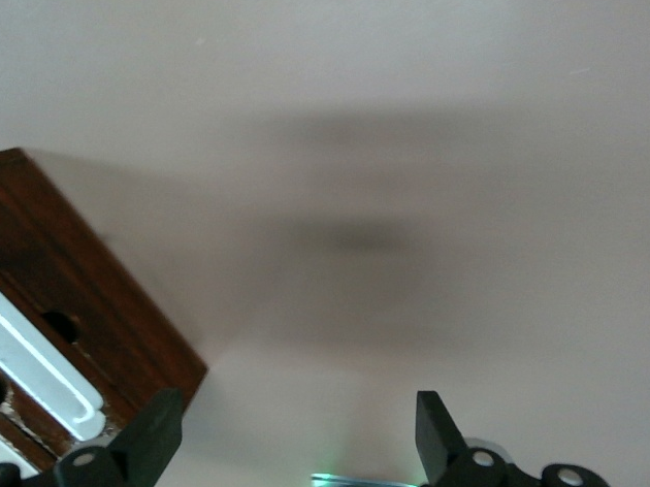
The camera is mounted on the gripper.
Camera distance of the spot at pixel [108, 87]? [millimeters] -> That's 399mm.
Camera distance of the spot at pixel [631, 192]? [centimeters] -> The spot at pixel [631, 192] sits about 37cm away.
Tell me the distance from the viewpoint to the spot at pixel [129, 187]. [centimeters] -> It's roughly 45cm from the lens.
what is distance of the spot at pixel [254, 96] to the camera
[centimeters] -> 38cm from the camera.
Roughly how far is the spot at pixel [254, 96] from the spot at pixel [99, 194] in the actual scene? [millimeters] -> Roughly 223mm in a straight line.
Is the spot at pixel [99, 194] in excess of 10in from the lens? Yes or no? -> yes
